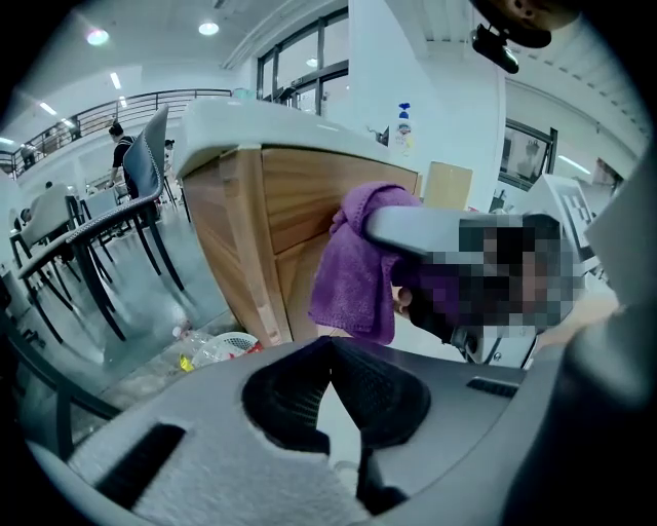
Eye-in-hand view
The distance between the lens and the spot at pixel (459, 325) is 9.3 cm.
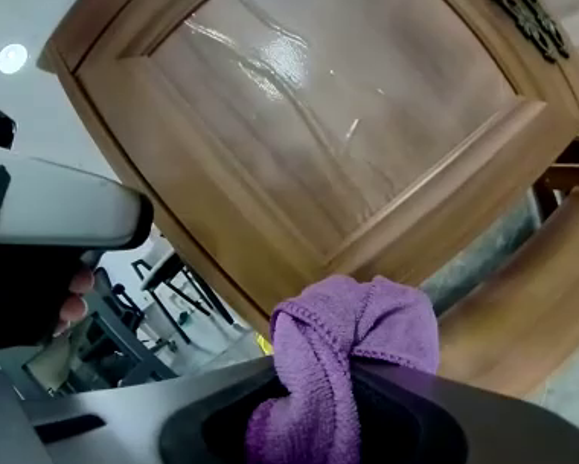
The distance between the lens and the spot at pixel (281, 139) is 12.6 cm.
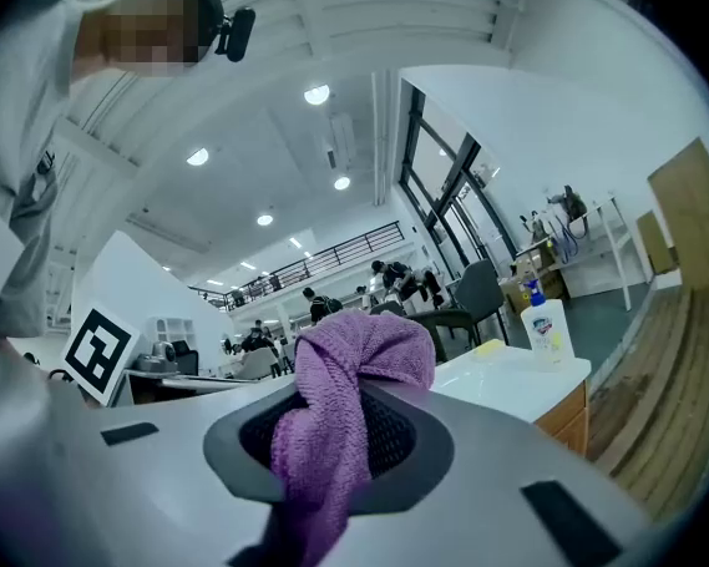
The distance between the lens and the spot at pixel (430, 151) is 373.1 cm.
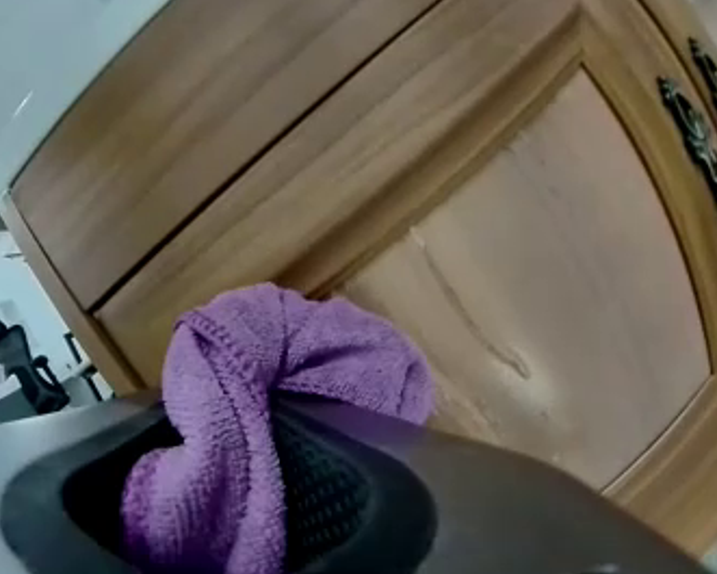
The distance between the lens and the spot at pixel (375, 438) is 7.6 cm.
